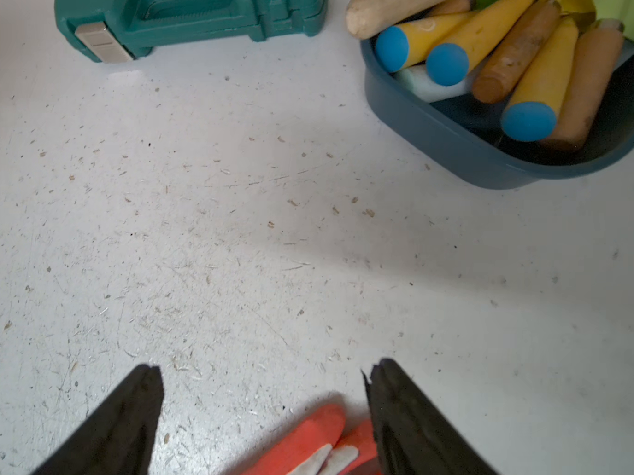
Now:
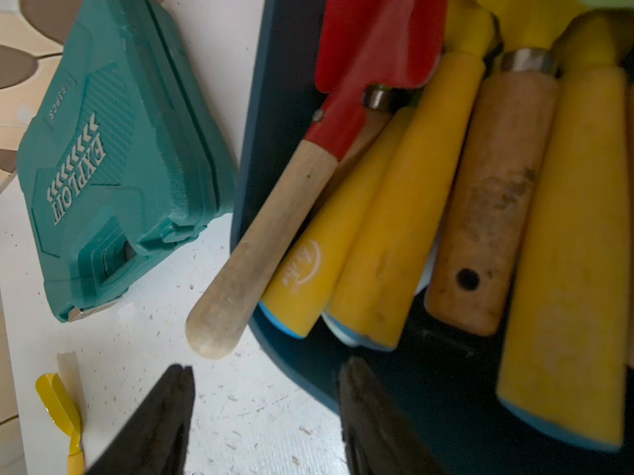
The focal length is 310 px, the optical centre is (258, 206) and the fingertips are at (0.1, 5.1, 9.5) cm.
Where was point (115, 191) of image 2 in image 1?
out of view
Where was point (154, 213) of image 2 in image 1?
out of view
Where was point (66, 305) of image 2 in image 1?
[93, 12]
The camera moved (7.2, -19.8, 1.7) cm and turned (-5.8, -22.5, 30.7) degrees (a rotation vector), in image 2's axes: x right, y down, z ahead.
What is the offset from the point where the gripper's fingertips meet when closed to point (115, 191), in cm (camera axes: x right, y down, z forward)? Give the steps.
Same point in image 1: out of view, so can't triangulate
Depth ≈ 21.7 cm
Right of the camera = (x - centre x) · depth / focal length = (115 - 258) · 21.7 / 310 = -10.0 cm
Down from the camera = (y - centre y) · depth / focal length = (191 - 206) · 21.7 / 310 = -1.1 cm
From the fingertips = (right, down, depth) - fingertips = (-10.0, -1.1, 21.7) - (0.1, 5.1, 9.5) = (-10.1, -6.2, 12.2) cm
Between the fingers? no
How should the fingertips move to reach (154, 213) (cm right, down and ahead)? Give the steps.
Same point in image 1: out of view, so can't triangulate
Depth ≈ 19.3 cm
Right of the camera = (x - centre x) · depth / focal length = (154 - 258) · 19.3 / 310 = -6.5 cm
Down from the camera = (y - centre y) · depth / focal length = (213 - 206) · 19.3 / 310 = 0.4 cm
From the fingertips = (right, down, depth) - fingertips = (-6.5, 0.4, 19.3) - (0.1, 5.1, 9.5) = (-6.6, -4.7, 9.8) cm
Between the fingers? no
